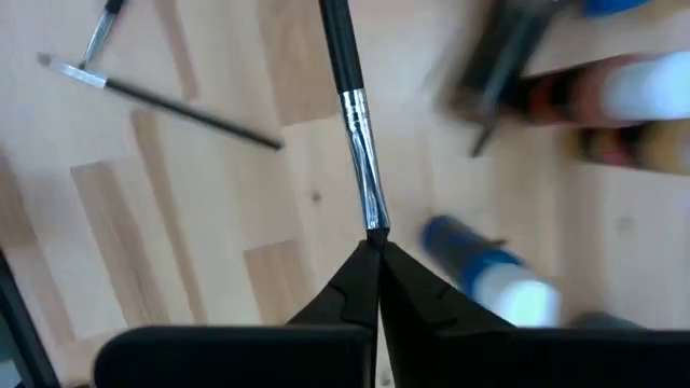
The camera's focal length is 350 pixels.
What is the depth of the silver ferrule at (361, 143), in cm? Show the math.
True span ≈ 4.0 cm
Endpoints: (351, 90), (378, 228)
Span in the image = √((378 − 351)² + (228 − 90)²) = 141 px
Distance = focal length × true span / span in the image = 350 × 4.0 / 141 = 9.9 cm
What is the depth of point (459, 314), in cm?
6.3
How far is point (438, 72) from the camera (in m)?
0.223
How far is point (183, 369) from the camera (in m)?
0.035
